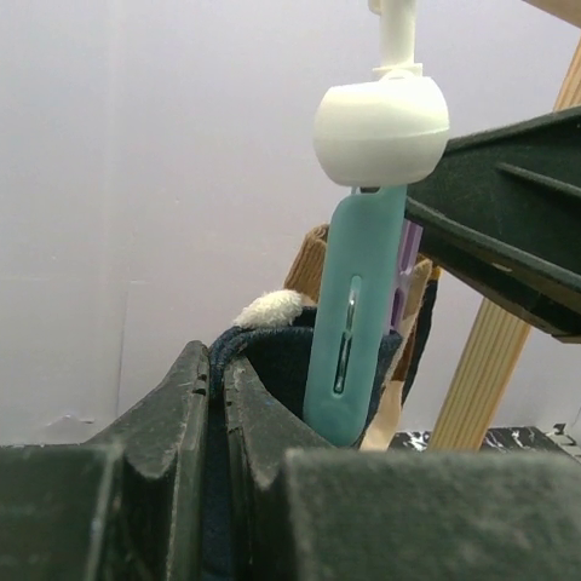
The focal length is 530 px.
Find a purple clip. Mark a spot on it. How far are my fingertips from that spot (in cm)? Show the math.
Where the fingertips would meet: at (215, 358), depth ≈ 14.9 cm
Purple clip: at (416, 236), depth ≈ 14.8 cm
Forward = object depth - fingertip depth = 14.8 - 14.9 = -0.1 cm
Right of the fingertips ≈ 5.7 cm
Down from the fingertips ≈ -3.4 cm
Total distance = √(forward² + right² + down²) = √((-0.1)² + 5.7² + (-3.4)²) = 6.6 cm
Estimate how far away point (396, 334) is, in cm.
14.5
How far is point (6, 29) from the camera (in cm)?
51.9
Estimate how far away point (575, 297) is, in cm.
13.0
